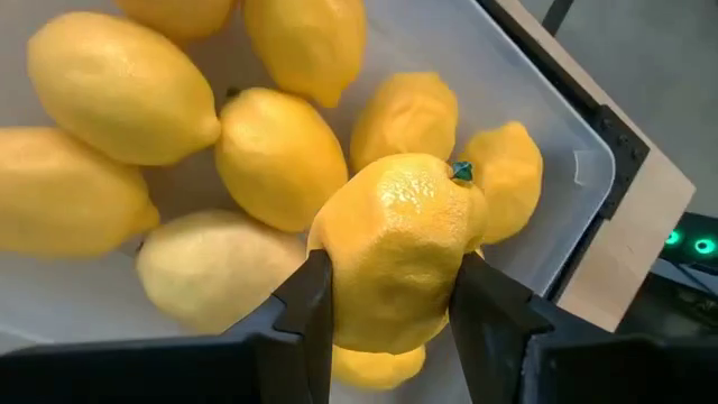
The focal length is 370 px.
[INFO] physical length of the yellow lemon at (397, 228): 6.1 cm
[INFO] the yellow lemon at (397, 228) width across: 4.3 cm
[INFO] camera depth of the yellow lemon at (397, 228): 9.4 cm
